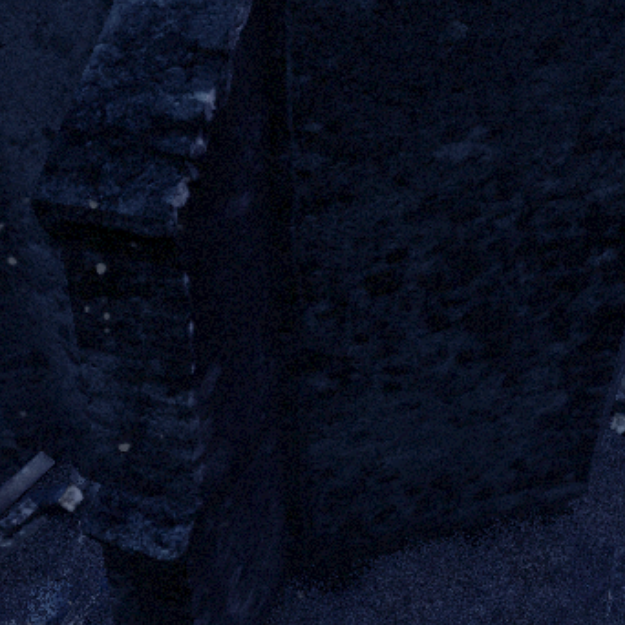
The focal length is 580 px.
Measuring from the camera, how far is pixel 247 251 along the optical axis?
137 inches

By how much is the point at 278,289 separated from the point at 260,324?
30 centimetres

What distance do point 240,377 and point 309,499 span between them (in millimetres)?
1774

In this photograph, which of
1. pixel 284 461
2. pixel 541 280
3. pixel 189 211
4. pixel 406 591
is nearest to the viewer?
pixel 189 211

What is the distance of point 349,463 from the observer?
4.89 metres

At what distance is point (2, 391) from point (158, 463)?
3.39 meters

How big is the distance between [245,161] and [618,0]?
2.63 m

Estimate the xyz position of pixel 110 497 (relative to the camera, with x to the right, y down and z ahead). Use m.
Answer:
(-1.09, 1.03, 3.66)

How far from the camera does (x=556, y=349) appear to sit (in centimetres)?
475

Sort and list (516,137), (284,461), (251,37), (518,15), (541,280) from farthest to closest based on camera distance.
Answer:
(284,461)
(541,280)
(516,137)
(518,15)
(251,37)

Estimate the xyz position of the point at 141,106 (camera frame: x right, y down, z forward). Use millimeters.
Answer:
(-767, -968, 2846)

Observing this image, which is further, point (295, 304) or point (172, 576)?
point (295, 304)

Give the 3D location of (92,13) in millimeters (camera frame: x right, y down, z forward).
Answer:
(-1293, -1822, 3711)

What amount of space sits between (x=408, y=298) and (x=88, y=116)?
2.32 m

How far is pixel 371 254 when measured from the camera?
3982mm

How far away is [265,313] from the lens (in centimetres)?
388

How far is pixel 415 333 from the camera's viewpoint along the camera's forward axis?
4.38 meters

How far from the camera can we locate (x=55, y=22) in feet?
13.0

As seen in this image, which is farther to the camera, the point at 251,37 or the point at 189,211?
the point at 251,37

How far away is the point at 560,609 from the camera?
492cm

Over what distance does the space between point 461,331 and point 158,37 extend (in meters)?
2.86

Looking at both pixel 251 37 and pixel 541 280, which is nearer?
pixel 251 37

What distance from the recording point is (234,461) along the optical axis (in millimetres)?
3877
